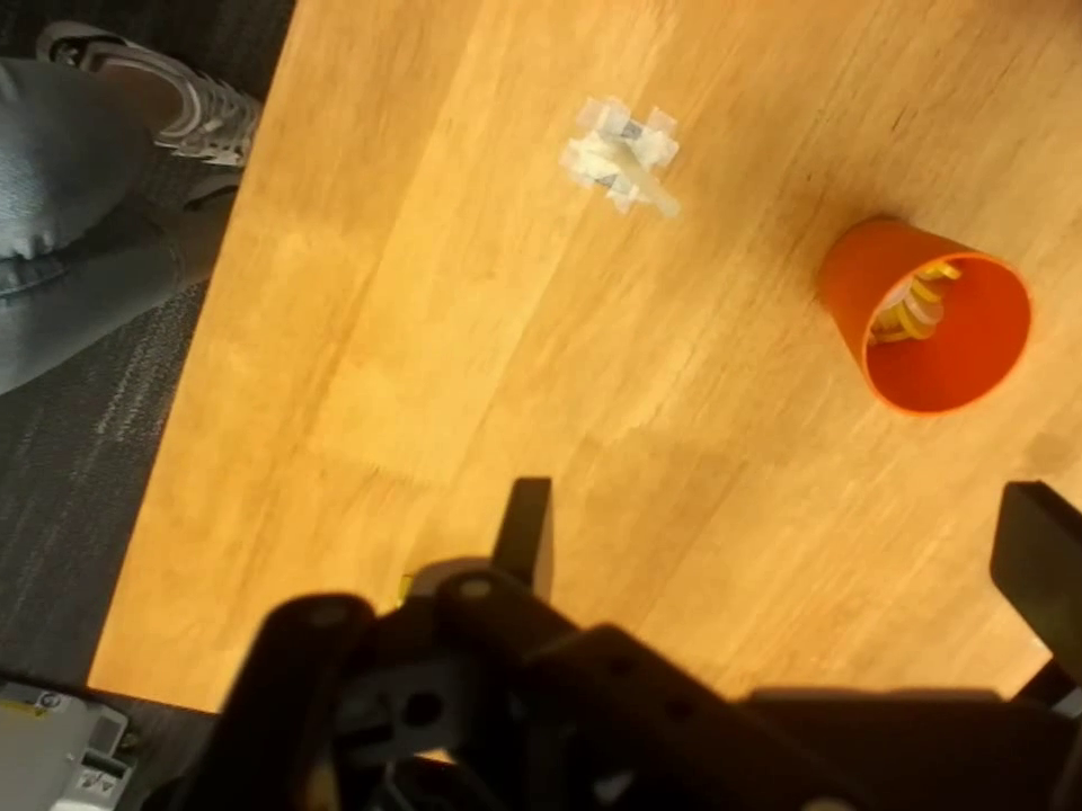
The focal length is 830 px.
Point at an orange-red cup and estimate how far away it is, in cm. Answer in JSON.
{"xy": [984, 328], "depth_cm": 38.2}
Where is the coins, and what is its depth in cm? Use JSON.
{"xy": [915, 312], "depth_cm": 39.9}
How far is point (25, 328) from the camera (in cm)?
50.3
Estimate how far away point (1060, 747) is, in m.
0.09
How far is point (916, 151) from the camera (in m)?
0.40
